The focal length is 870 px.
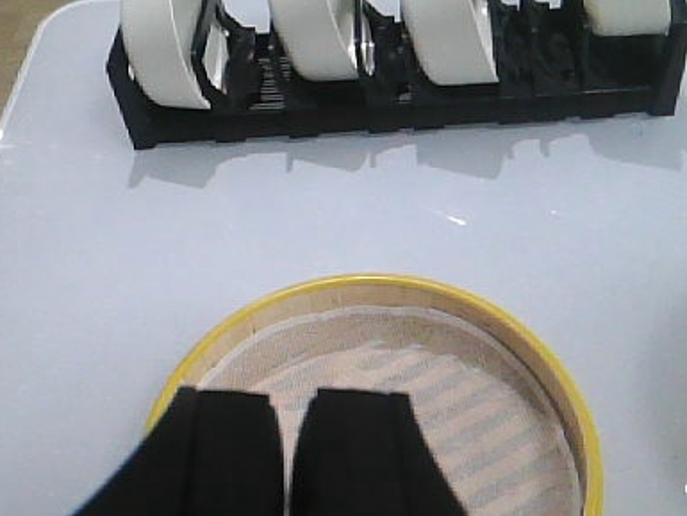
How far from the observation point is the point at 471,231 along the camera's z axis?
0.59m

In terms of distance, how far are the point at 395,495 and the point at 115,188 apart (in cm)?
59.1

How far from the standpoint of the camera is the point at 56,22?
2.640 ft

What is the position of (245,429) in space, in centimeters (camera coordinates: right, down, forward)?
(-1.2, 2.1, 10.6)

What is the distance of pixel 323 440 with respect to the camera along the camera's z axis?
0.10m

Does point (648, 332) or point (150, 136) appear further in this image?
point (150, 136)

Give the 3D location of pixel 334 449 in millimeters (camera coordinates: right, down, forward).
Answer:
(-1, 22, 103)

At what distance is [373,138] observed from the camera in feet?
2.17

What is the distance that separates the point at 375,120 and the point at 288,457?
0.29 m

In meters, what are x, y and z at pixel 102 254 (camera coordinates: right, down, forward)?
(-0.170, -0.003, 0.610)

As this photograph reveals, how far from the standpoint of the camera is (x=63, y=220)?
63.4 cm

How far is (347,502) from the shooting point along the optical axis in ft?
0.30

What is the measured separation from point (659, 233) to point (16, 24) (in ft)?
6.92

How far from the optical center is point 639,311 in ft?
1.76

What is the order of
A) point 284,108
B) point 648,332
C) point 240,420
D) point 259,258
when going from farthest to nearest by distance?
1. point 284,108
2. point 259,258
3. point 648,332
4. point 240,420

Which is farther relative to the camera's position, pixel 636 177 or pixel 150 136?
pixel 150 136

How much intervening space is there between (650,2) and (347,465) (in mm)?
564

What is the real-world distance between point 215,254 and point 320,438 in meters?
0.50

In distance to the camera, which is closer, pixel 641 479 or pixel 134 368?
pixel 641 479

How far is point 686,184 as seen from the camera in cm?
59.9

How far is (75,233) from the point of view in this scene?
625 millimetres

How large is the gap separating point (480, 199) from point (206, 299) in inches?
7.88

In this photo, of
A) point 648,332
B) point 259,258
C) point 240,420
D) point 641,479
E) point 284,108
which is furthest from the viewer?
point 284,108
